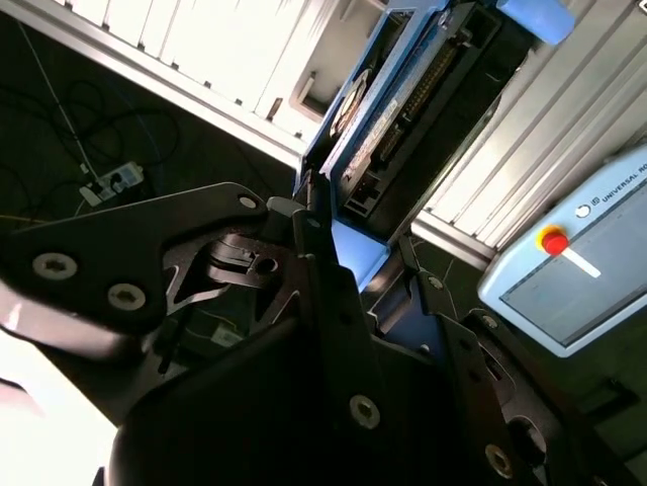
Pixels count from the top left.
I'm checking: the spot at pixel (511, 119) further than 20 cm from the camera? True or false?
true
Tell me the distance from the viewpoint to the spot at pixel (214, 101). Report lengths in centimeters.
In camera coordinates, the spot at pixel (214, 101) has a depth of 46.9 cm.
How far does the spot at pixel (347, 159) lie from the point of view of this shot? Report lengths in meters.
From the viewpoint of this photo, the spot at pixel (347, 159) is 0.149 m away.
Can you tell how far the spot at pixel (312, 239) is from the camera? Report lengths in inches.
The spot at pixel (312, 239) is at a depth of 4.2 in.
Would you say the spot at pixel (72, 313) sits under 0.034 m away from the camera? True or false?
false
